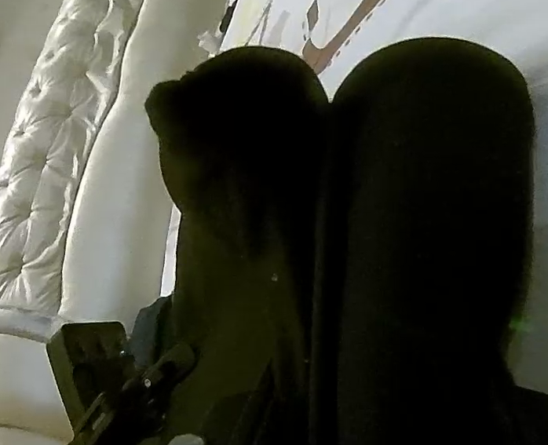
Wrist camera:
How far is it from the surface at (x=260, y=433) over to the surface at (x=52, y=389) in centimeters?
=> 110.5
Tell me the distance from the camera to the surface at (x=52, y=389). (in centimeters)
=> 99.2
Measure the surface at (x=98, y=163) to the surface at (x=7, y=148), straight line. (in centimeters)
=> 33.7
In the actual world, the surface at (x=166, y=63) is how far from the surface at (x=83, y=216) in centimeters?
=> 45.8
closer to camera: the surface at (x=403, y=116) or the surface at (x=98, y=163)?
=> surface at (x=403, y=116)
Of the surface at (x=260, y=433) and the surface at (x=83, y=216), which lies nearer to the camera?
=> surface at (x=260, y=433)
Depth estimate for the surface at (x=7, y=148), please. (in centimeters)
=> 123.5
